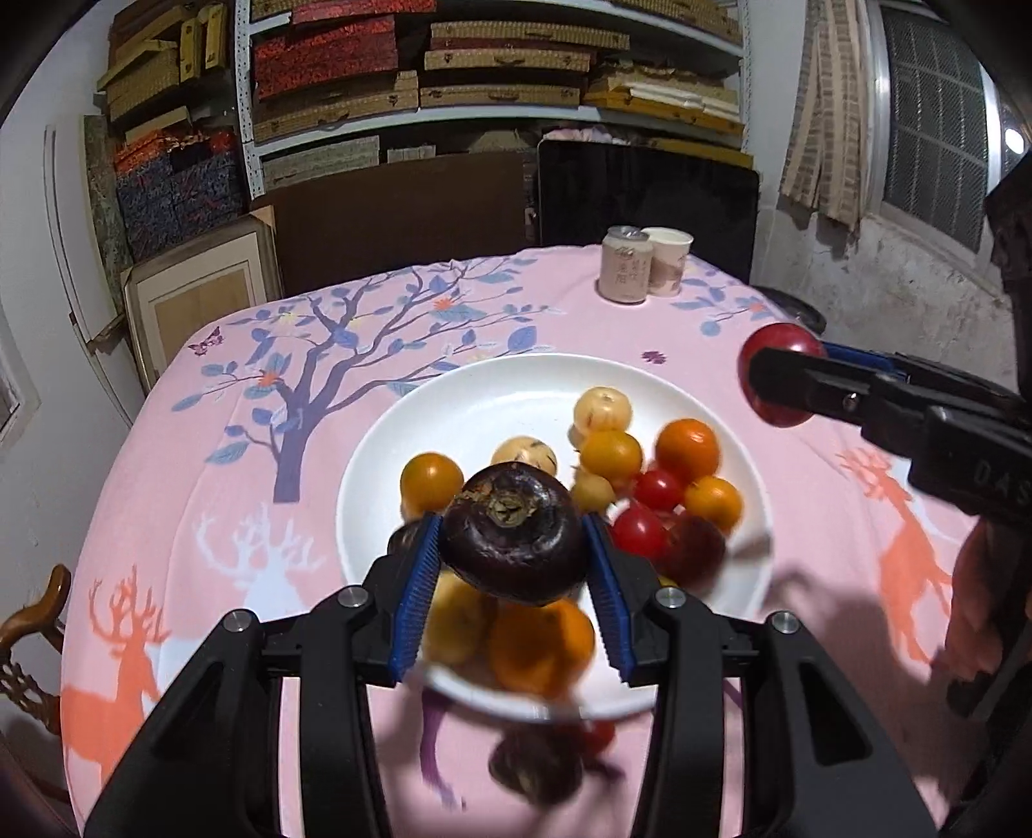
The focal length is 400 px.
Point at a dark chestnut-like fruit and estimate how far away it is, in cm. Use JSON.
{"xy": [516, 542], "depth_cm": 10.3}
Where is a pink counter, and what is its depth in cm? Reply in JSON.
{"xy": [226, 419], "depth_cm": 31.4}
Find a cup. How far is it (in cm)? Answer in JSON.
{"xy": [668, 262], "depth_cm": 46.3}
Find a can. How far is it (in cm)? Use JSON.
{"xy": [624, 265], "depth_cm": 44.4}
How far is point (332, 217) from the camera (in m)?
1.029
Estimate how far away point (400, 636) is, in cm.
6.9
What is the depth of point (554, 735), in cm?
12.5
